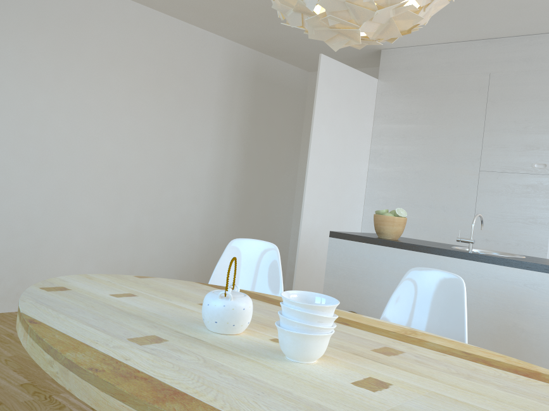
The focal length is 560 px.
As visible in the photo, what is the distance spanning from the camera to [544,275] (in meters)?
2.77

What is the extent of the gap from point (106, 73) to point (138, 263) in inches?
68.6

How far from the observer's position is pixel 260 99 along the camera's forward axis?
6241mm

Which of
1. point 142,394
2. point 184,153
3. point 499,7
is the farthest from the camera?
point 184,153

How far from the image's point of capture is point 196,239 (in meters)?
5.73

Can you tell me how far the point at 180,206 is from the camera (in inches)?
218

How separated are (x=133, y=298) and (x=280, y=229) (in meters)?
4.84

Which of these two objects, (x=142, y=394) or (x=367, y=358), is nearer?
(x=142, y=394)

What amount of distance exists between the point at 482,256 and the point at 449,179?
2131 mm

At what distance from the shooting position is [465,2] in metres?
4.06

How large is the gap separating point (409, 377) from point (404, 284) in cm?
110

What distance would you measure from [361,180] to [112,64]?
2.54m

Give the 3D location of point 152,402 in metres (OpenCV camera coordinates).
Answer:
(-0.22, 0.36, 1.04)

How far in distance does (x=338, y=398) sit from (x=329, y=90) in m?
4.02

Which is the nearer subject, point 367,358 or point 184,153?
point 367,358

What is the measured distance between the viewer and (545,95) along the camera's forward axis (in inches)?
177

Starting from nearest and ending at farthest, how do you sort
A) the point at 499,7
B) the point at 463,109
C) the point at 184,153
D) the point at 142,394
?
the point at 142,394 → the point at 499,7 → the point at 463,109 → the point at 184,153

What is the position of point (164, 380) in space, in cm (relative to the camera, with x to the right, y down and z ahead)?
(-22, 36, 116)

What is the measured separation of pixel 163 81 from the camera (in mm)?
5215

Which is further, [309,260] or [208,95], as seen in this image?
[208,95]

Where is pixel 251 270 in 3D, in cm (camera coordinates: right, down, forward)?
(-11, 33, 283)

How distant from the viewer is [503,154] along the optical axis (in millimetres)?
4694

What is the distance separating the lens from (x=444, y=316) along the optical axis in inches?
91.6
